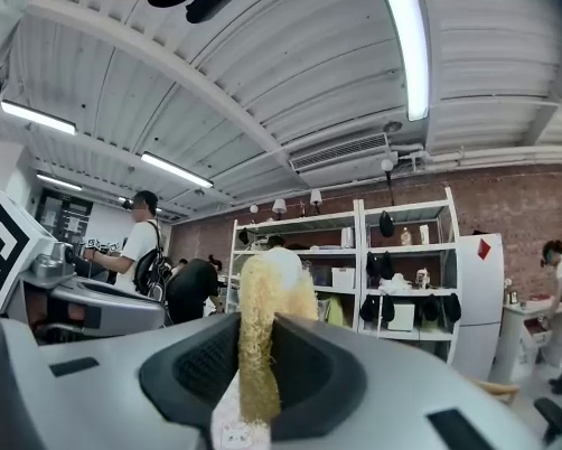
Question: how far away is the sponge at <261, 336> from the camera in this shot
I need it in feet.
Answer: It's roughly 0.3 feet from the lens.

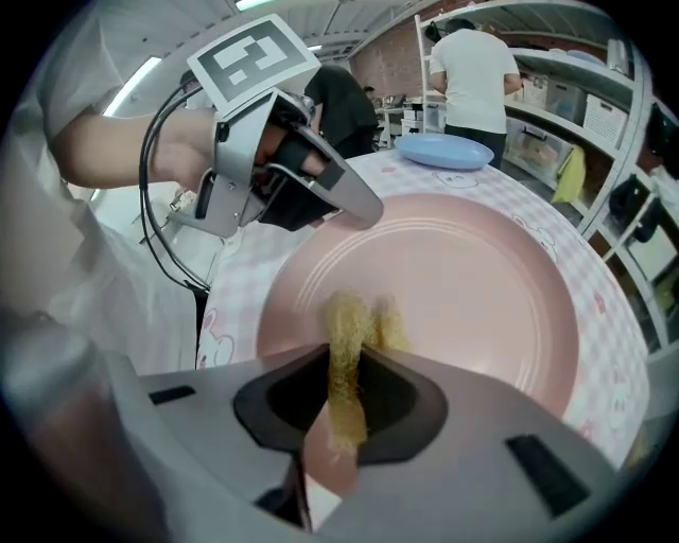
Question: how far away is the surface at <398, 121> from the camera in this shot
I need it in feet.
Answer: It's roughly 7.1 feet from the lens.

